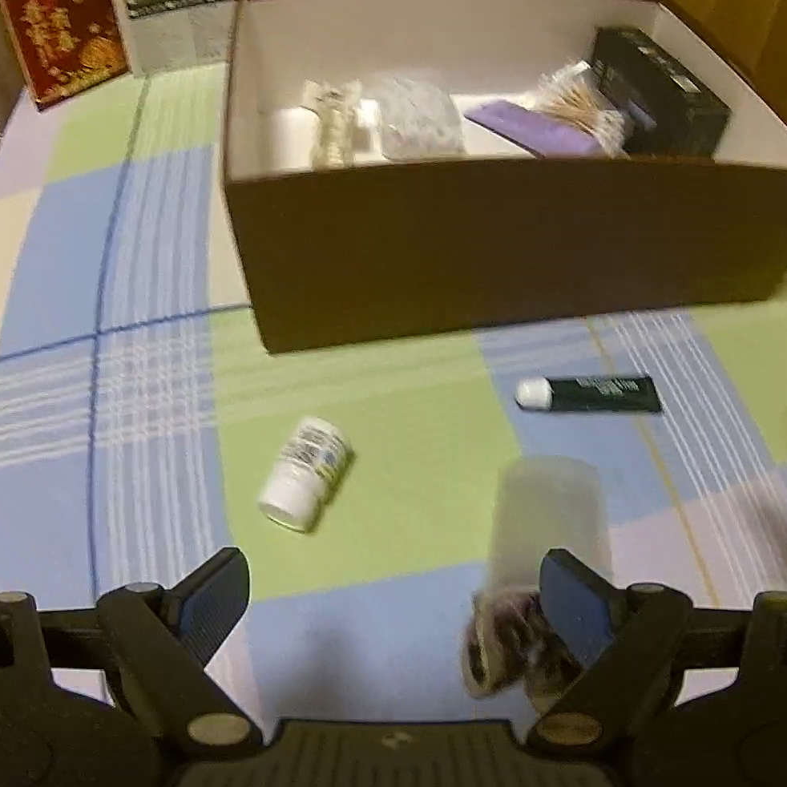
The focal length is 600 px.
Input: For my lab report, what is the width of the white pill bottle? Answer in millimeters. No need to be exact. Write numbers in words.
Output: thirty millimetres
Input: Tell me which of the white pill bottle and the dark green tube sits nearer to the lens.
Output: the white pill bottle
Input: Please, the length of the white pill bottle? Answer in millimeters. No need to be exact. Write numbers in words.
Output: fifty-one millimetres
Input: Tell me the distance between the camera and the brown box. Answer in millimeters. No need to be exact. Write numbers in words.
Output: two hundred eighty-four millimetres
